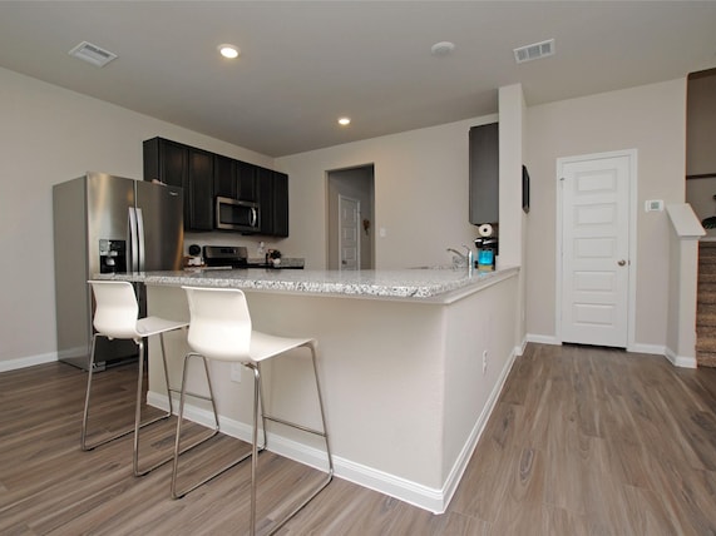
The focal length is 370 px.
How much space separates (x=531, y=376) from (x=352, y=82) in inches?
118

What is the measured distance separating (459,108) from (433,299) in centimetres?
338

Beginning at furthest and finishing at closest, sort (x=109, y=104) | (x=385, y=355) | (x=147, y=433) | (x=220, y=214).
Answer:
(x=220, y=214)
(x=109, y=104)
(x=147, y=433)
(x=385, y=355)

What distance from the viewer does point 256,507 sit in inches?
57.2

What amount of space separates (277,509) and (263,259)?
4.56 m

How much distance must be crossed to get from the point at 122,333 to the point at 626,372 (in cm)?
375

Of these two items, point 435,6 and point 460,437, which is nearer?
point 460,437

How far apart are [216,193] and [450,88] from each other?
2.98 metres

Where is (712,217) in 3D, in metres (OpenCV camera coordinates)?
(4.45, -0.64, 4.90)

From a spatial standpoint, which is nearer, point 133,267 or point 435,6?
point 435,6

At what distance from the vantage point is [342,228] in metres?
6.14

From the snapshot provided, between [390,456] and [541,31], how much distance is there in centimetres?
297

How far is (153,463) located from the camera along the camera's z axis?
1745 millimetres

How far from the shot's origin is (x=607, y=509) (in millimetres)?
1497

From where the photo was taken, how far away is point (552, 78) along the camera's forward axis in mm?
3484

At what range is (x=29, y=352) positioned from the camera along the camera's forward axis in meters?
3.22

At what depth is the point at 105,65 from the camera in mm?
2987

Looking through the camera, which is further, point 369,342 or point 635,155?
point 635,155

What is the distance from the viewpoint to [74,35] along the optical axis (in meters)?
2.57

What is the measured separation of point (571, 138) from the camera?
407 cm

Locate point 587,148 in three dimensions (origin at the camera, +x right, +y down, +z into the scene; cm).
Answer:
(239, -125, 401)

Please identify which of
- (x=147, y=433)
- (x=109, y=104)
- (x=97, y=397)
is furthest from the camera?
(x=109, y=104)

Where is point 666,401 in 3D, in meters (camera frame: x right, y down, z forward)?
(2.06, 0.89, 2.59)
